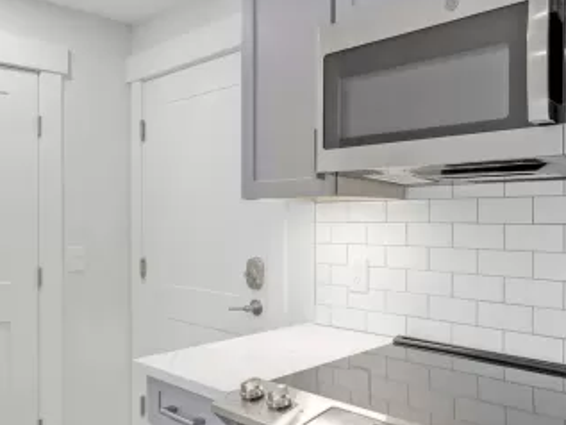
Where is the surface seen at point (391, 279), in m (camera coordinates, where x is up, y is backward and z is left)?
(-0.23, -1.93, -0.37)

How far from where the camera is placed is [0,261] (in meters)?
2.84

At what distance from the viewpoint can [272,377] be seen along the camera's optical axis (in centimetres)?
158

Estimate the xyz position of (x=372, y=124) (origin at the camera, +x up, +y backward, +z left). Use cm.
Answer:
(22, -144, -23)

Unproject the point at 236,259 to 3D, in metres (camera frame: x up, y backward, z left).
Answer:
(-0.21, -2.60, 0.20)

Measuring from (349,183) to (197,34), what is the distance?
1407 mm

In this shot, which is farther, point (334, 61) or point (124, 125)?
point (124, 125)

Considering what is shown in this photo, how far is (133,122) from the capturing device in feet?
10.7

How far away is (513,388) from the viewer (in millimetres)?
1383

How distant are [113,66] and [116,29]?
0.69ft

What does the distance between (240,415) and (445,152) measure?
0.75 m

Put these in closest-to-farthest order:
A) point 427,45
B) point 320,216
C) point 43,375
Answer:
point 427,45, point 320,216, point 43,375

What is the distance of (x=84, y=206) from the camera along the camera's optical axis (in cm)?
311

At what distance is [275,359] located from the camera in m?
1.75

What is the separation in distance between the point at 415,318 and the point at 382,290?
0.15m

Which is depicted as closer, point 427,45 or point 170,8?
point 427,45

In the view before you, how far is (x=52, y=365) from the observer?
298 centimetres

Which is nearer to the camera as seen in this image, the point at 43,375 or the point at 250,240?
the point at 250,240

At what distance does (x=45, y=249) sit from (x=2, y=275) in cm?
23

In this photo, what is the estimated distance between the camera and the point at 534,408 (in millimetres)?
1243

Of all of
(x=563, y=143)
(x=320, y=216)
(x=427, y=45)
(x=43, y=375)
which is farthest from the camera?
(x=43, y=375)

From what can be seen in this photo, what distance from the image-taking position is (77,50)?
311cm

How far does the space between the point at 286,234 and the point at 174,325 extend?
39.2 inches
